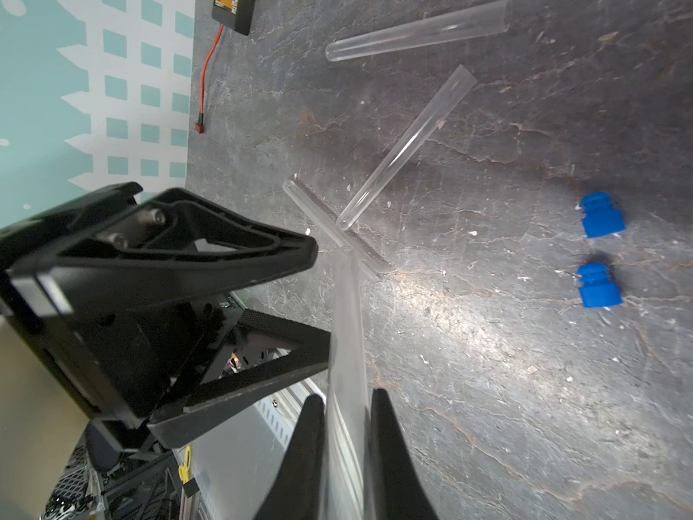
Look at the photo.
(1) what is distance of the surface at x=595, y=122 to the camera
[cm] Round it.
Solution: 16cm.
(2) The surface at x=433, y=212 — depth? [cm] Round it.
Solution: 22cm.
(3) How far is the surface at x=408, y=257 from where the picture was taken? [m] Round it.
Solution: 0.24m.
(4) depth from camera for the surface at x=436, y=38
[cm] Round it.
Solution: 20cm.
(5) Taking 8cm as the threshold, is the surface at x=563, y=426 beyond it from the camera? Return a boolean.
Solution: True
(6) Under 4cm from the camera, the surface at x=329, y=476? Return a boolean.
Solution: False
